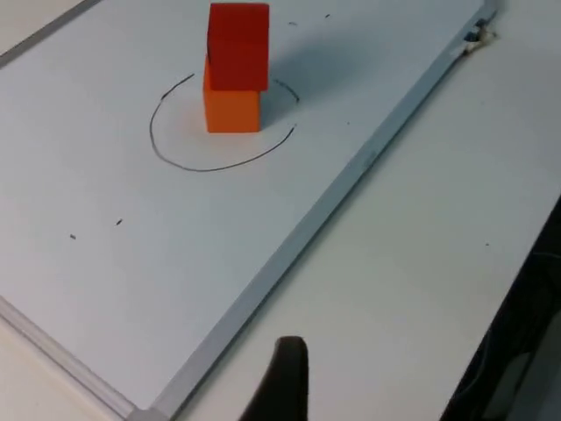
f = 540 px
Which object lies further away from the lens, the point at column 118, row 85 or the point at column 453, row 258?
the point at column 118, row 85
In this picture, how far from the camera is the point at column 103, row 136? Report lengths in centimetres.
50.3 centimeters
I need to know which is nearer the camera, the point at column 336, row 117 or the point at column 389, row 239.
the point at column 389, row 239
The point at column 495, row 189: more than 80 centimeters from the lens or not? Return a boolean.
false
Checking: how far is the point at column 136, row 150 from my camera right now? Report lengths in centimetres.
49.4 centimeters
